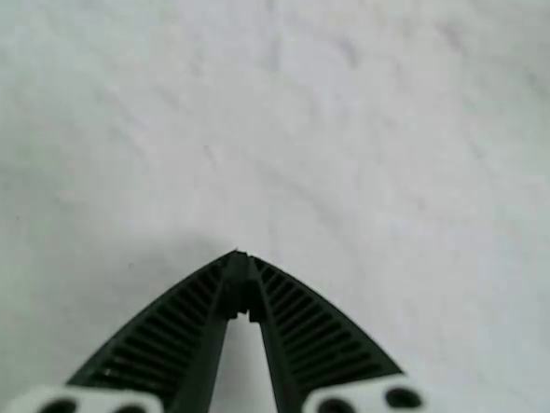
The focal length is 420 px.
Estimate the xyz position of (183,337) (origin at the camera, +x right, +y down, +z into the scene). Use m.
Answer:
(-0.020, 0.028, 0.091)

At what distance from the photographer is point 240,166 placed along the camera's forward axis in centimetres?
14.3

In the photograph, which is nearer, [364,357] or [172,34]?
[364,357]

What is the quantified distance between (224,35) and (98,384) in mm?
119

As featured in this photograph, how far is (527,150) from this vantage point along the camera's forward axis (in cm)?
13.3

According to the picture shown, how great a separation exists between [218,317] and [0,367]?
92 mm

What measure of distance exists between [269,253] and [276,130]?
4.2 centimetres

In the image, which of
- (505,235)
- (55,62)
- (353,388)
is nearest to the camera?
(353,388)

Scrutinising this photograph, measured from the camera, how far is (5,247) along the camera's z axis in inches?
5.79

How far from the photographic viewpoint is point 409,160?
136mm

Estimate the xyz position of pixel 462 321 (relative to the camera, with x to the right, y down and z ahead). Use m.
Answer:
(0.056, 0.034, 0.128)

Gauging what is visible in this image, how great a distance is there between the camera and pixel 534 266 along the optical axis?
5.04 inches

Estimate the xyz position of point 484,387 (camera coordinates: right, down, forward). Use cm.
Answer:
(6.1, 5.3, 12.5)

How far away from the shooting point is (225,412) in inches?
5.15

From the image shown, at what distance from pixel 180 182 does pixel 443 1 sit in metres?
0.11

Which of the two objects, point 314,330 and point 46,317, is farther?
point 46,317

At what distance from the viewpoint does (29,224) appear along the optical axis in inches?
5.80

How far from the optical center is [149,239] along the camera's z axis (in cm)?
14.2

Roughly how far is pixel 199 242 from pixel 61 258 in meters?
0.05

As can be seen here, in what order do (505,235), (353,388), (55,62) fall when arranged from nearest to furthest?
1. (353,388)
2. (505,235)
3. (55,62)

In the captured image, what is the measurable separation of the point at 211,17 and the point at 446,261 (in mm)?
115

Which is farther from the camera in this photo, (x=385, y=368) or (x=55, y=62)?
(x=55, y=62)

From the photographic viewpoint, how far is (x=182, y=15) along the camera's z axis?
0.15 meters
